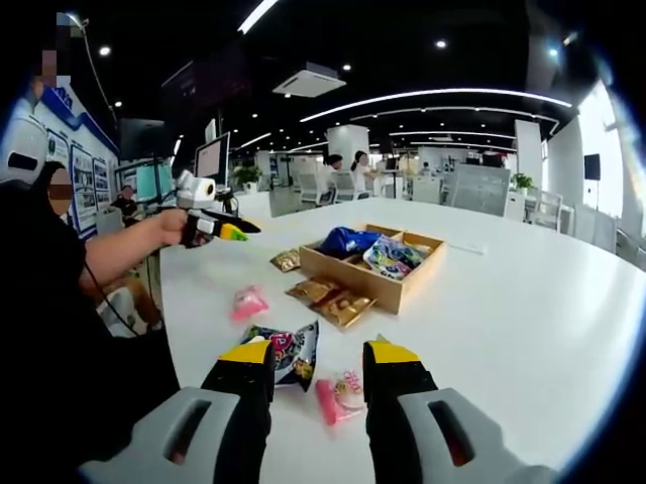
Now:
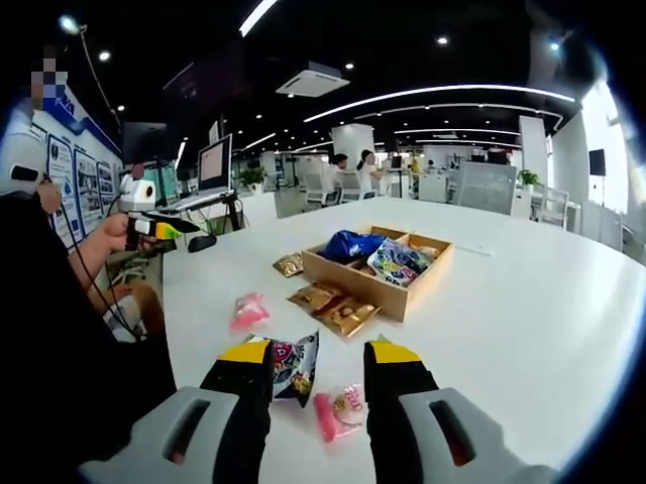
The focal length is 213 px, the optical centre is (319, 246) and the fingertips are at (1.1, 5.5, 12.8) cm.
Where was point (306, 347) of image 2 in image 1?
[306, 335]
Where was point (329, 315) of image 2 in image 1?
[327, 306]
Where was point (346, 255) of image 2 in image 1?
[343, 250]
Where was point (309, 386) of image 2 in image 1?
[310, 372]
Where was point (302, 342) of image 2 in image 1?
[302, 331]
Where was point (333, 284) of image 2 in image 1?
[330, 279]
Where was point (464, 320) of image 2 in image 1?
[457, 312]
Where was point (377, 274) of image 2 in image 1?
[372, 269]
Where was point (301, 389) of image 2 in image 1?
[303, 374]
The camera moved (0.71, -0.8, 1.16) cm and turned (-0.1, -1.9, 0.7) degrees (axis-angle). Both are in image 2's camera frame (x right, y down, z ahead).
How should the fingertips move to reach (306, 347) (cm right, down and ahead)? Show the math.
Match in image 1: (306, 335)
Lens distortion: too large to triangulate
Depth ≈ 18.3 cm
Right of the camera ≈ -1.2 cm
Down from the camera ≈ 9.5 cm
From the fingertips = (right, down, depth) - fingertips = (-1.2, 9.5, 18.3) - (1.1, 5.5, 12.8) = (-2.3, 4.0, 5.5) cm
Between the fingers? no
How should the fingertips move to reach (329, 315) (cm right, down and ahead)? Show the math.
Match in image 1: (327, 306)
Lens distortion: small
Without the rotation = (327, 306) rotated by (0.1, 1.9, -0.7) degrees = (335, 306)
Disparity in y = 306 - 315 = -9 px, too small to triangulate
Depth ≈ 25.3 cm
Right of the camera ≈ 1.3 cm
Down from the camera ≈ 8.5 cm
From the fingertips = (right, down, depth) - fingertips = (1.3, 8.5, 25.3) - (1.1, 5.5, 12.8) = (0.2, 3.0, 12.5) cm
Between the fingers? no
